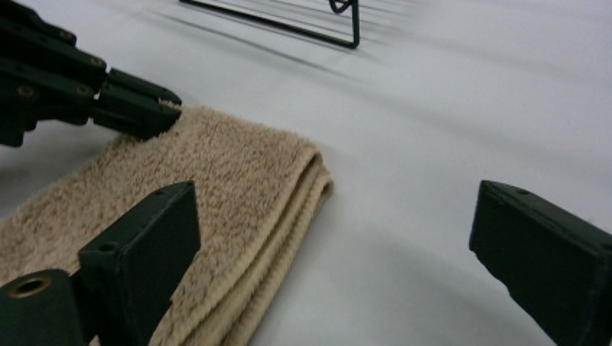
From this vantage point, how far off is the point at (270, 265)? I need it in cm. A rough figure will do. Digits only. 13
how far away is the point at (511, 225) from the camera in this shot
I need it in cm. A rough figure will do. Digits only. 8
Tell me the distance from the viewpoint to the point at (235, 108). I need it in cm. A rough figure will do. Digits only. 20
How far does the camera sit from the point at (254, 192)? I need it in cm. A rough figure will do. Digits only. 14
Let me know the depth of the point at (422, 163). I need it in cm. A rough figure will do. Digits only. 15
